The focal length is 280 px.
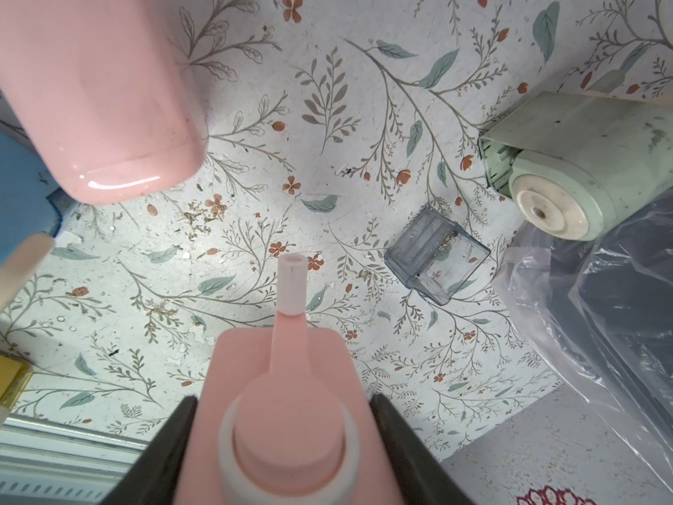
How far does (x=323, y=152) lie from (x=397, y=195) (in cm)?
7.2

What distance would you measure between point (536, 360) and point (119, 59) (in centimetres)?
56.1

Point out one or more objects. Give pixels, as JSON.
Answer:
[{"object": "clamped pink sharpener", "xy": [283, 442]}]

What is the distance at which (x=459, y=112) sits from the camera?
216 millimetres

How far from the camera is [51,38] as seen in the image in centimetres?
6.8

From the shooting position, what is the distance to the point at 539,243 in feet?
0.880

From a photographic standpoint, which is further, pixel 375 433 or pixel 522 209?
pixel 522 209

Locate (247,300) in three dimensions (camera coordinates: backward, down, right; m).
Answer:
(-0.235, 0.039, -0.078)

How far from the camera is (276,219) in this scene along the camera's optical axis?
207 millimetres

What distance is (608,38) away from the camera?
0.226 meters

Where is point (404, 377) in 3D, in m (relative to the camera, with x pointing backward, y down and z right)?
(-0.379, 0.150, 0.083)

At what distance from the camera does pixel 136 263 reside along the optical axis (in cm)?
18.5

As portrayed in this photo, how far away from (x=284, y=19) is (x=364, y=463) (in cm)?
18.7

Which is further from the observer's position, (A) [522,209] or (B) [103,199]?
(A) [522,209]

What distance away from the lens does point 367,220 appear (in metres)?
0.236

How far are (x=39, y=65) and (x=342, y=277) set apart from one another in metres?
0.221

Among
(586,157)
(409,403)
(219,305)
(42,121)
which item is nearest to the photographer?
(42,121)

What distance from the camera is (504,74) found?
0.213 metres
